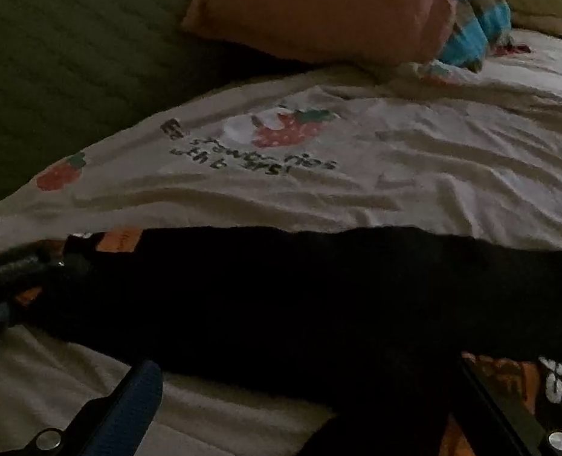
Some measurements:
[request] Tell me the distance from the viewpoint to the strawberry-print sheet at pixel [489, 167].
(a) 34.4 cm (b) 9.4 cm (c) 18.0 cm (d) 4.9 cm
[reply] a
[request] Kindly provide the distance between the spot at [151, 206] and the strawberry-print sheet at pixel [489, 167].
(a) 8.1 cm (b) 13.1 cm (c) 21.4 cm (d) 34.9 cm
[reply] d
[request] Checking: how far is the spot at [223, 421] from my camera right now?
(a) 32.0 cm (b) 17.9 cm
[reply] b
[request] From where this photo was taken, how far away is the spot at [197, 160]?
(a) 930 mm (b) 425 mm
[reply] b
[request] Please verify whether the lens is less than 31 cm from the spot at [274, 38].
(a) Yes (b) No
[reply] b
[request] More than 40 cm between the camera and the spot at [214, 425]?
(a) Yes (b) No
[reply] b
